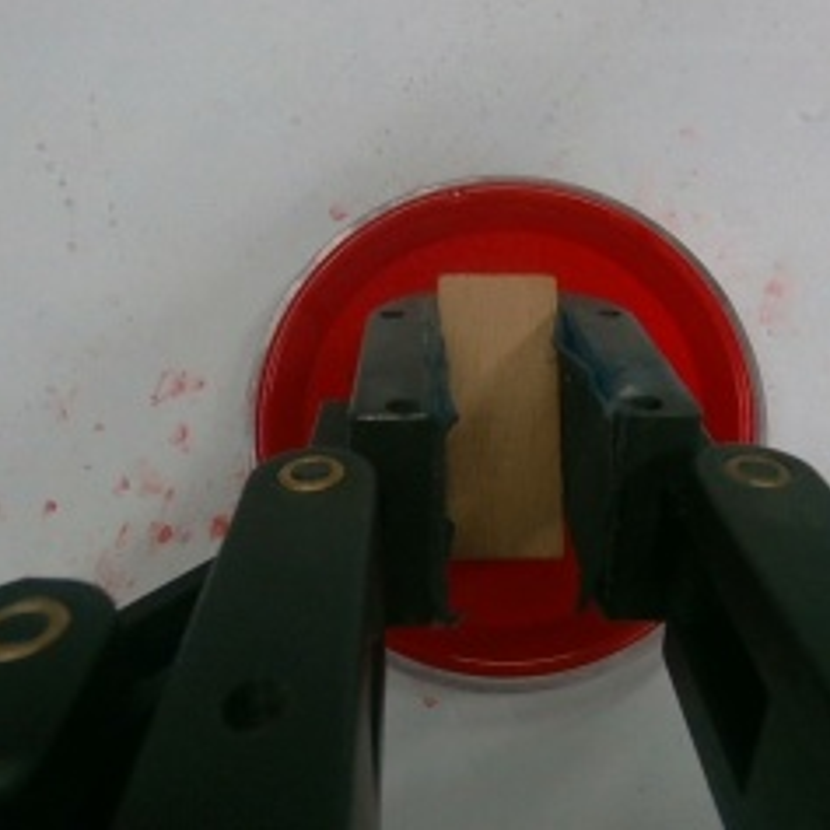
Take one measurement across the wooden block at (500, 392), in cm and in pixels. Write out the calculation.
True size ≈ 3.9 cm
Endpoints: (496, 280), (506, 560)
Size in pixels = √((506 − 496)² + (560 − 280)²) = 280 px
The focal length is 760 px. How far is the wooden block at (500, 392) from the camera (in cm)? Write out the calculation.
Depth = focal length × true size / size in pixels = 760 × 3.9 / 280 = 10.6 cm
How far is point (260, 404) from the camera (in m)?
0.116
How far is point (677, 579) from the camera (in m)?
0.084
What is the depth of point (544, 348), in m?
0.105
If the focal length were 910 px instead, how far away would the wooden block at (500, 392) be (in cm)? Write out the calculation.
Depth = focal length × true size / size in pixels = 910 × 3.9 / 280 = 12.7 cm
